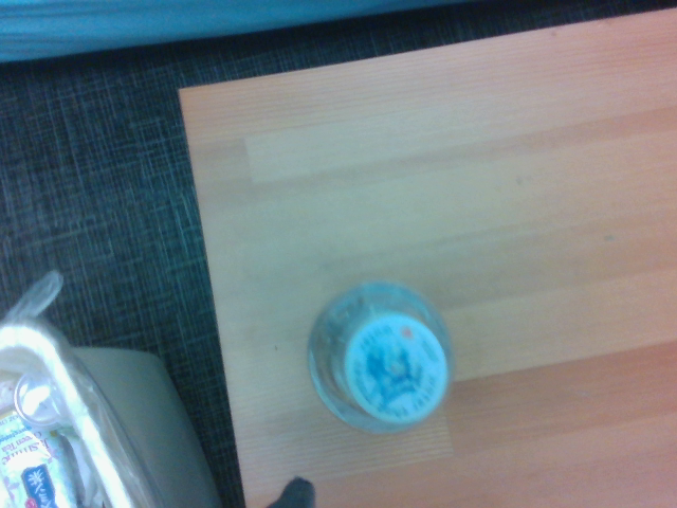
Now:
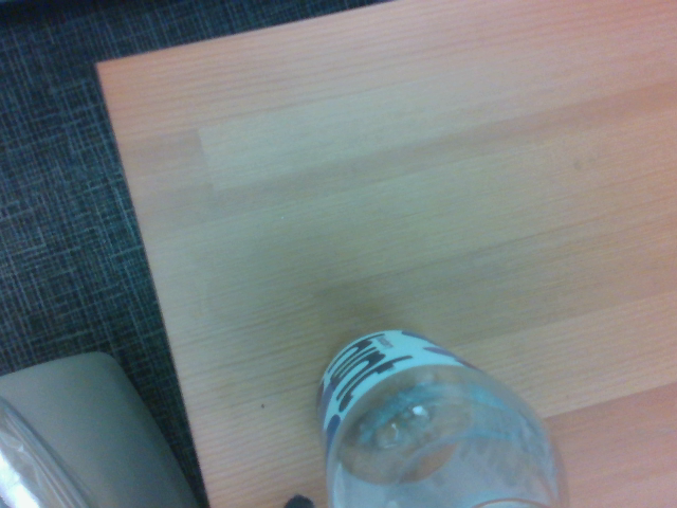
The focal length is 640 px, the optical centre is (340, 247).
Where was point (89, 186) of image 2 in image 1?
[154, 207]
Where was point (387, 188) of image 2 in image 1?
[380, 191]
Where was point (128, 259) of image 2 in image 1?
[180, 272]
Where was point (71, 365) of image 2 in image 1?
[126, 351]
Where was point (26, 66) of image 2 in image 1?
[113, 105]
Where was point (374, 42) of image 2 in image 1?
[377, 86]
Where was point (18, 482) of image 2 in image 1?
[86, 413]
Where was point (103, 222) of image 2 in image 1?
[163, 239]
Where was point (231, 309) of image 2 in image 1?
[257, 272]
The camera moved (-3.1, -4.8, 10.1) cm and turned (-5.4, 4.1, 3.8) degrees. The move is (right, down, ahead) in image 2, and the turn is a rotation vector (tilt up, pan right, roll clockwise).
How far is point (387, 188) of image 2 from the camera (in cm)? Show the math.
In image 1: (380, 191)
Lens distortion: small
Without the rotation = (380, 191) rotated by (5.4, -4.1, -3.8) degrees = (329, 129)
Shift in y = 129 - 188 = -59 px
Pixels from centre = 129 - 247 = -118 px
Depth = (focal length · move down - pixels from centre · move ahead) / shift = (640 · (-4.8) - (-118) · 10.1) / (-59) = (-3072 - (-1191.8)) / (-59) = -1880.2 / (-59) = 31.9 cm
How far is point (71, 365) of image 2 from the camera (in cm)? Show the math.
In image 1: (126, 351)
Lens distortion: small
Without the rotation = (126, 351) rotated by (5.4, -4.1, -3.8) degrees = (82, 307)
Shift in y = 307 - 365 = -58 px
Pixels from centre = 307 - 247 = 60 px
Depth = (focal length · move down - pixels from centre · move ahead) / shift = (640 · (-4.8) - 60 · 10.1) / (-58) = (-3072 - 606) / (-58) = -3678 / (-58) = 63.4 cm
